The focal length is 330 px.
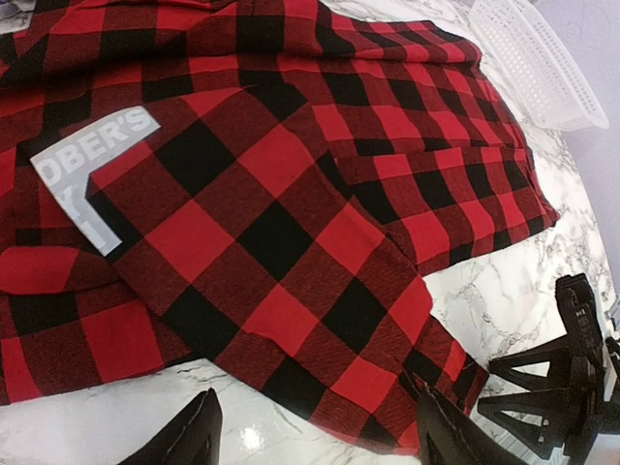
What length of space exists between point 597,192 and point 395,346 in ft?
2.114

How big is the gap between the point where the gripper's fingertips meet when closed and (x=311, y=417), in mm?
110

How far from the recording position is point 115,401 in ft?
0.477

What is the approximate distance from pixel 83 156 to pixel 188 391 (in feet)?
0.475

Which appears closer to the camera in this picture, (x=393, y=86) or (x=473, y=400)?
(x=473, y=400)

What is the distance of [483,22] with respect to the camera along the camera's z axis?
47.3cm

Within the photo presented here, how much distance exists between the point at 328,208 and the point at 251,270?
0.068m

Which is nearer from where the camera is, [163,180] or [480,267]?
[163,180]

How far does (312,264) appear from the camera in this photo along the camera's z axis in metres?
0.207

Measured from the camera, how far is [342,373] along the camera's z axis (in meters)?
0.198

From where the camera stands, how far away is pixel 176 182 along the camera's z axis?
17.5 centimetres

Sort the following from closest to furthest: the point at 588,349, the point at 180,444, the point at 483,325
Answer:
the point at 180,444, the point at 588,349, the point at 483,325

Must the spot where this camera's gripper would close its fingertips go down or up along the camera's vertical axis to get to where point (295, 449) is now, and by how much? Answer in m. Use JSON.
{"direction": "down", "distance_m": 0.080}

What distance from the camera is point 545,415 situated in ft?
0.557

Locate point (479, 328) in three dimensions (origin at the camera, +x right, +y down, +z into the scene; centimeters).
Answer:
(15.0, 8.3, 26.8)

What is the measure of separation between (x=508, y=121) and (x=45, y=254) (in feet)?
1.744

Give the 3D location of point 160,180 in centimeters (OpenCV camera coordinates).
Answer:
(-8.9, -3.3, 17.0)

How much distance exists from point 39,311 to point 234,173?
0.450ft

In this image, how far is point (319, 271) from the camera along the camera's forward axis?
208mm

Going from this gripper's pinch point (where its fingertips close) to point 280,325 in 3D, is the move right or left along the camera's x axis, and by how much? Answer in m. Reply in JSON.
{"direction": "left", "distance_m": 0.022}

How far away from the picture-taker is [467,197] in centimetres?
29.7

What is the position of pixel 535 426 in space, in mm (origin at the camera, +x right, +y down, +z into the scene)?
(174, 149, 189)

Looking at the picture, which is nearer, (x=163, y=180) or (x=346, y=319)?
(x=163, y=180)

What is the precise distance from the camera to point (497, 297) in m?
0.291

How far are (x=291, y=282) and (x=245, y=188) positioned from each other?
6.4 centimetres

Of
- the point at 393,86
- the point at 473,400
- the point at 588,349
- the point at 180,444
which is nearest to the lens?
the point at 180,444

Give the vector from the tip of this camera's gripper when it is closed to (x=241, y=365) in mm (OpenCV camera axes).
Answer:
(-43, 18, 78)
